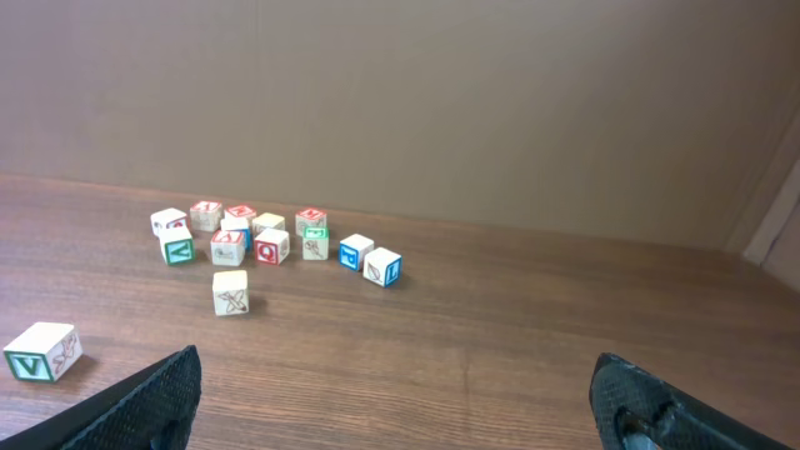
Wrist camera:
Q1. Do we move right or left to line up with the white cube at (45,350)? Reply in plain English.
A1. Relative to the gripper, the white cube at (45,350) is on the left.

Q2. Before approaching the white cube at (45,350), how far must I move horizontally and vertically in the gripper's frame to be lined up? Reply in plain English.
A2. To line the gripper up with the white cube at (45,350) in its own frame, it should move 0.252 metres to the left and 0.131 metres down.

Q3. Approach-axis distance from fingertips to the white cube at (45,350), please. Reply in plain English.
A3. The along-axis distance from the fingertips to the white cube at (45,350) works out to 0.150 metres.

